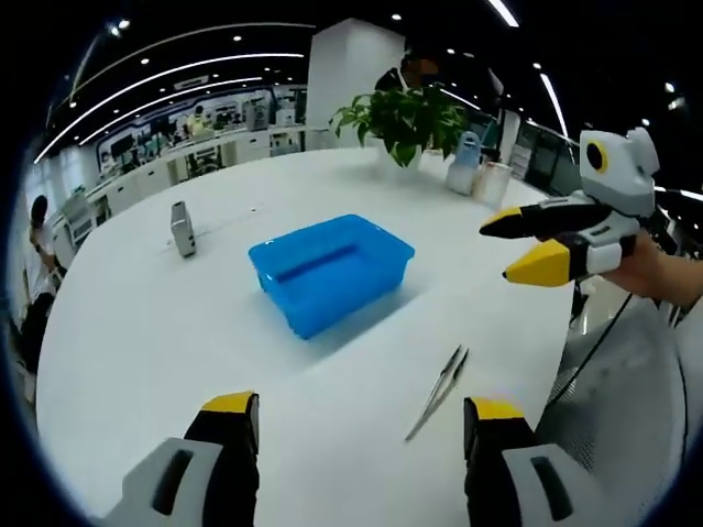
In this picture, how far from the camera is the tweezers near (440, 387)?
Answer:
approx. 0.187 meters
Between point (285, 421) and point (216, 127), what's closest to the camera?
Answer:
point (285, 421)
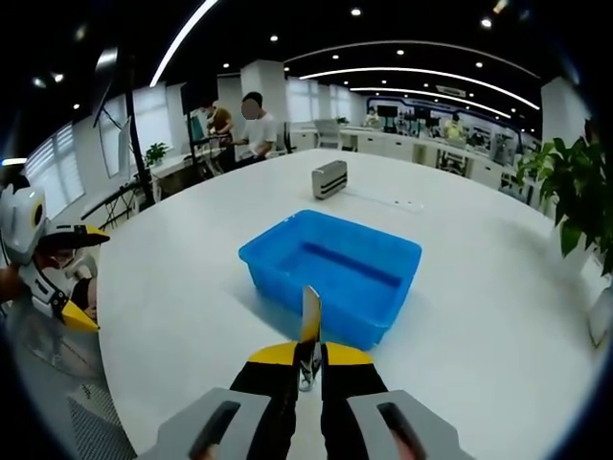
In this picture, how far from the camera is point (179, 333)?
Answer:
approx. 0.176 meters
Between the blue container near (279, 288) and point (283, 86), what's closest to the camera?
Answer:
the blue container near (279, 288)
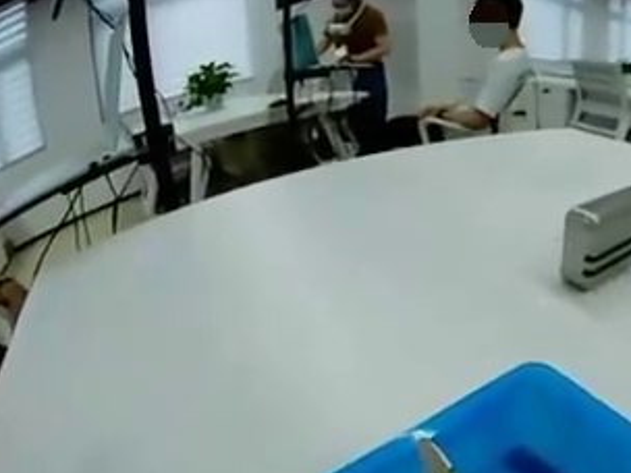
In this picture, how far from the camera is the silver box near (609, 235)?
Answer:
approx. 0.284 meters
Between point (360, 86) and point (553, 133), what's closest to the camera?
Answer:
point (553, 133)
